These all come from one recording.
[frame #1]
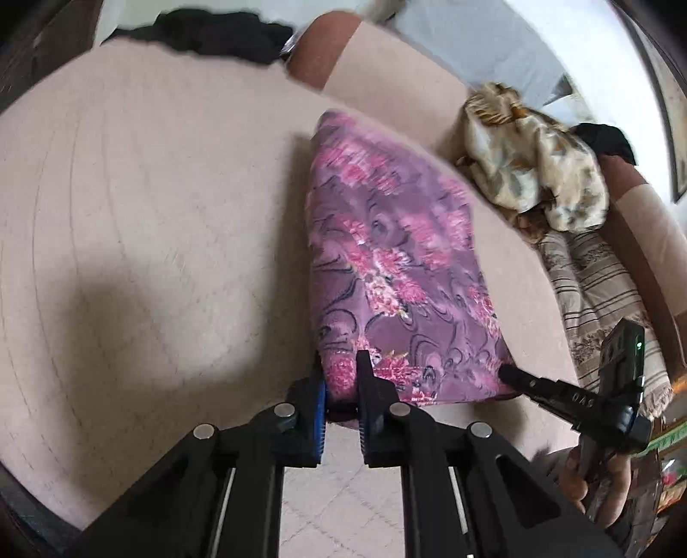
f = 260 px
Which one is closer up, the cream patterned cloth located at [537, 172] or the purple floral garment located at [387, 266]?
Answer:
The purple floral garment
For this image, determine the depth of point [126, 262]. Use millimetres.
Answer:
About 121 mm
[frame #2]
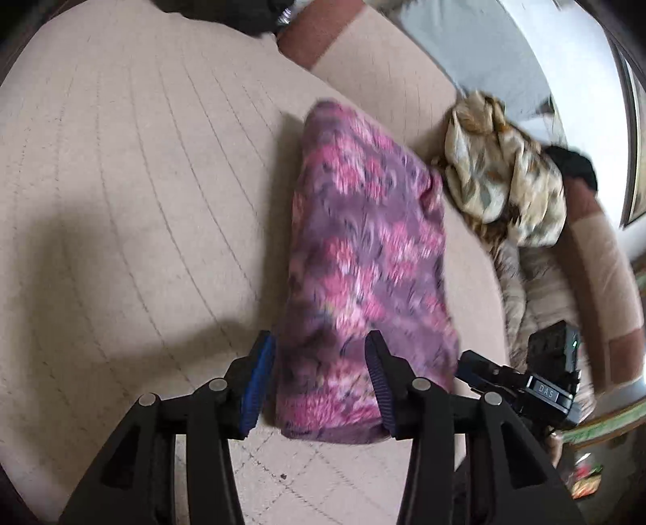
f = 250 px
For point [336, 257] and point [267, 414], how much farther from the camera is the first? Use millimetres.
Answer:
About 26 mm
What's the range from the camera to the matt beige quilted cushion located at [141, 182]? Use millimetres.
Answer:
About 103 mm
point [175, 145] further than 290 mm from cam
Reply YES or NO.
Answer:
NO
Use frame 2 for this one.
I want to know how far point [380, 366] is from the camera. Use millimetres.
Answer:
About 88 mm
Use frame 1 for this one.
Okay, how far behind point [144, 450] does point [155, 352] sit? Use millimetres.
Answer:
About 28 mm
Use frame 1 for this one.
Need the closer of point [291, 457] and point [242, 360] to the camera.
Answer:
Point [291, 457]
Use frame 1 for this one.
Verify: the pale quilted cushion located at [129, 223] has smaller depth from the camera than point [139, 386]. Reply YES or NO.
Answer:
NO
